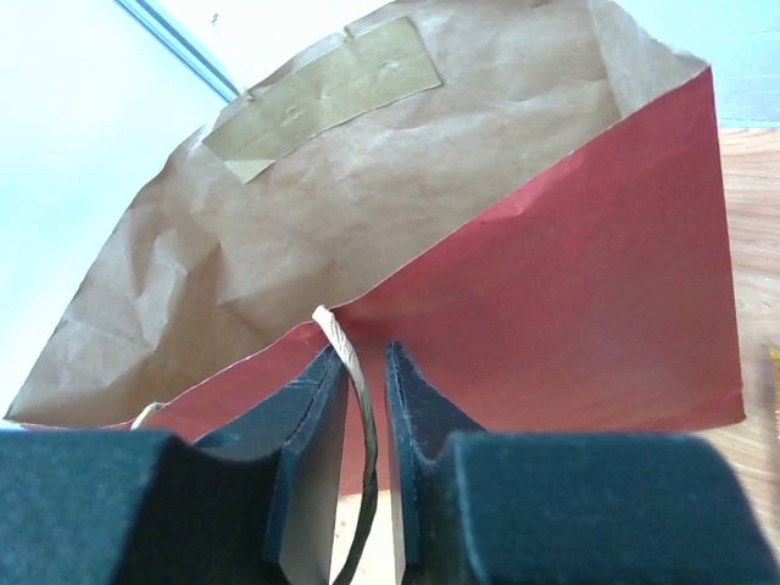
To line up with the bag at [564, 304], should the gripper head left or head right? right
Quick check: is the thin beige loop handle at [323, 317] left or right of the hand in the frame? left
